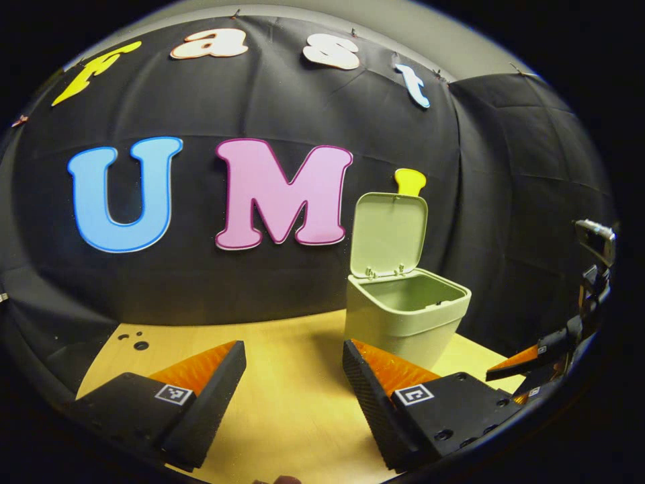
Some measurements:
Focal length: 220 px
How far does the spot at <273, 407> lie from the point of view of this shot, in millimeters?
303 millimeters
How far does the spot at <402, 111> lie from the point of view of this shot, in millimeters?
595 millimeters
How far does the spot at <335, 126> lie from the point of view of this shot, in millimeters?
506 millimeters
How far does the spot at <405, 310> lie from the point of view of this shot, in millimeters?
503 millimeters
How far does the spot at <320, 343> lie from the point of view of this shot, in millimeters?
555 millimeters
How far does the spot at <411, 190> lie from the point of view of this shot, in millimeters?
662 millimeters
